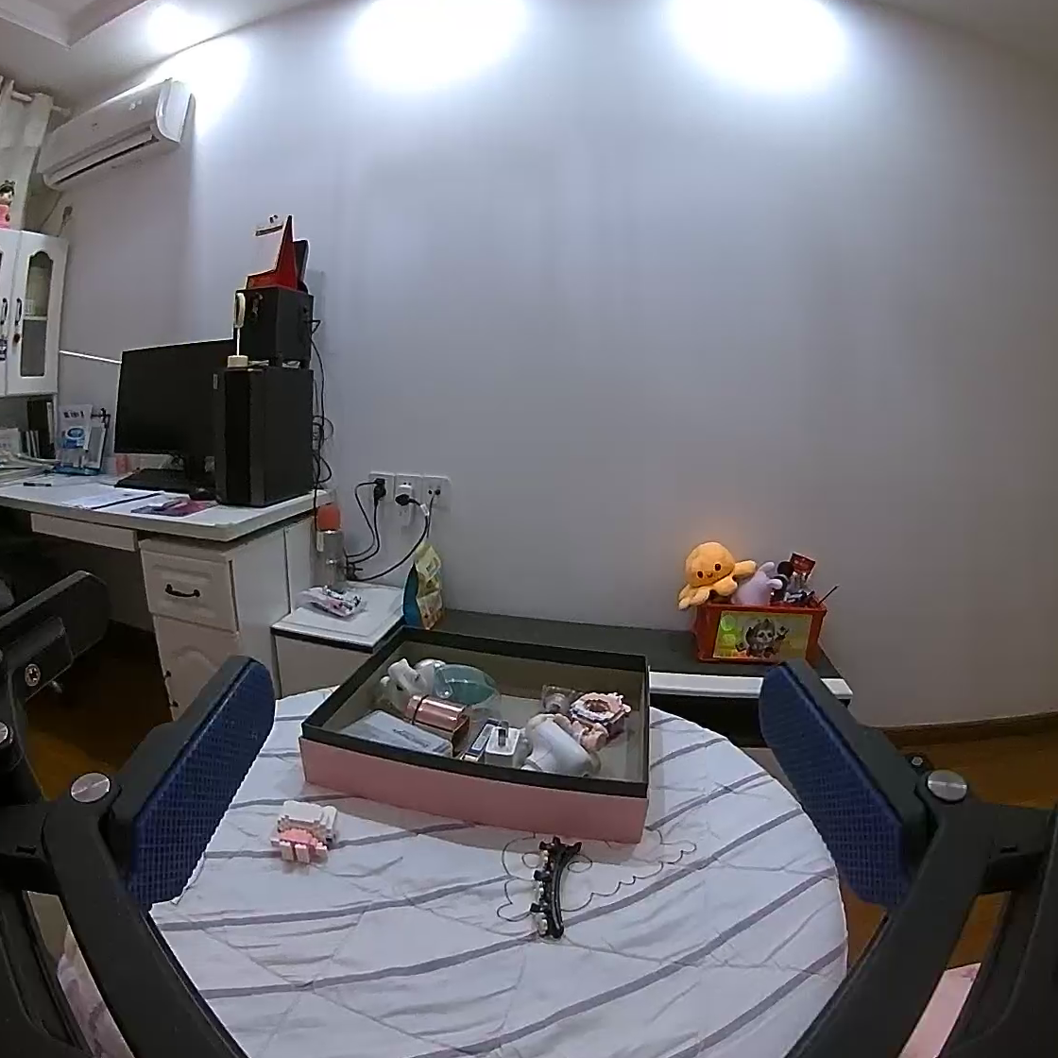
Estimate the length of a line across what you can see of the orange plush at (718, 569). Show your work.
Real span: about 15.5 cm
Edge pixels: (700, 605), (729, 549)
Span in the image = sqrt((729 - 700)^2 + (605 - 549)^2) = 63 px
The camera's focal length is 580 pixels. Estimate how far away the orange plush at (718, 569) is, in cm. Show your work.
Distance = focal length * real span / span in the image = 580 * 15.5 / 63 = 142.7 cm
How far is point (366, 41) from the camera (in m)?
1.47
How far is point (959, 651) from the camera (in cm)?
142.5
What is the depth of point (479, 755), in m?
0.46
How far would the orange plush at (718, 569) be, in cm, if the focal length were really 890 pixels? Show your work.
Distance = focal length * real span / span in the image = 890 * 15.5 / 63 = 219.0 cm
